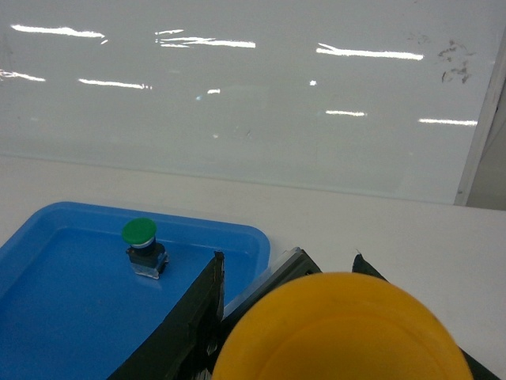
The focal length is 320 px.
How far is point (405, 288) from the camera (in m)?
0.40
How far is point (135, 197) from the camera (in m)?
0.52
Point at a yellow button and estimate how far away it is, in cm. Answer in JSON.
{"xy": [340, 336], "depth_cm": 6.3}
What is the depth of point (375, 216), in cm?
49.6
